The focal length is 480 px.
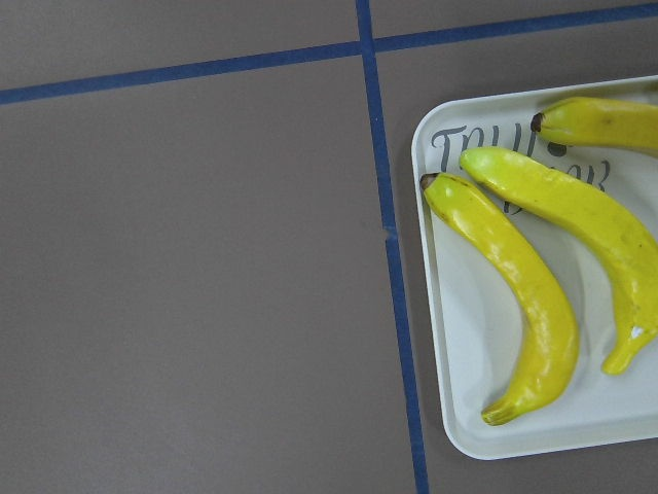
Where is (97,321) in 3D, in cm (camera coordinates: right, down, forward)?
(-17.8, 5.5, 36.6)

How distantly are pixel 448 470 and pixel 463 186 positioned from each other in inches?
8.72

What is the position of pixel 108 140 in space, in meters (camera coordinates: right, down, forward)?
(-0.164, -0.081, 0.355)

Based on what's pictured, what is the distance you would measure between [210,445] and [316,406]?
0.290 feet

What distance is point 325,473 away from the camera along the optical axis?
374mm

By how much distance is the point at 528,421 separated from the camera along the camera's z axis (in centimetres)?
37.0

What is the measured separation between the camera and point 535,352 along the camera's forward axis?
345 mm

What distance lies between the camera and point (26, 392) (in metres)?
0.370

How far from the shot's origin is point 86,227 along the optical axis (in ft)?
1.181

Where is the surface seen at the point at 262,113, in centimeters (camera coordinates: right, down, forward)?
(-4.9, -10.0, 35.2)

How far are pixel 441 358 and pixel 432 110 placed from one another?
18.2 cm

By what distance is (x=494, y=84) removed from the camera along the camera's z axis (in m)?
0.351

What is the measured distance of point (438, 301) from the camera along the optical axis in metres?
0.359

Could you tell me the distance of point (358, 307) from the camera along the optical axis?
14.36 inches

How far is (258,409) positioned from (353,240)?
150 millimetres

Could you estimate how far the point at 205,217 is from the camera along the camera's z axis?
359mm

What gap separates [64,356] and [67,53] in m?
0.228

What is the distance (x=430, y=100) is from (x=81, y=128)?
0.258 m
